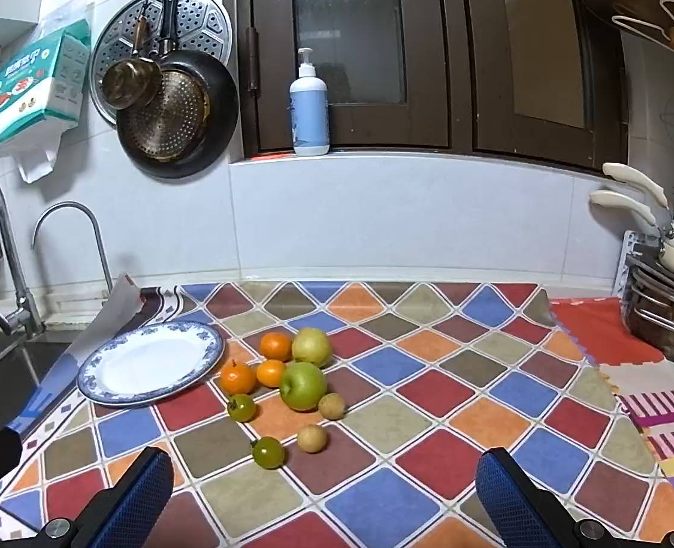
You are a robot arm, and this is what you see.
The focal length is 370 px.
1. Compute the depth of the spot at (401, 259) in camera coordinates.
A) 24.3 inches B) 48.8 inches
A) 24.3 inches
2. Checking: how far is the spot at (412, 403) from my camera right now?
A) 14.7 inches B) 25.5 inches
A) 14.7 inches
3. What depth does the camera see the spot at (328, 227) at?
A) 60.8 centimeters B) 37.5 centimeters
A) 60.8 centimeters
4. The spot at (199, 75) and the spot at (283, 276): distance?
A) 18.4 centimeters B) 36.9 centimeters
B) 36.9 centimeters
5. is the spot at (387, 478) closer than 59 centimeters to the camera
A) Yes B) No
A) Yes
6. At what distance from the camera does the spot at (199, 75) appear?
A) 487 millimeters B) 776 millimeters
A) 487 millimeters
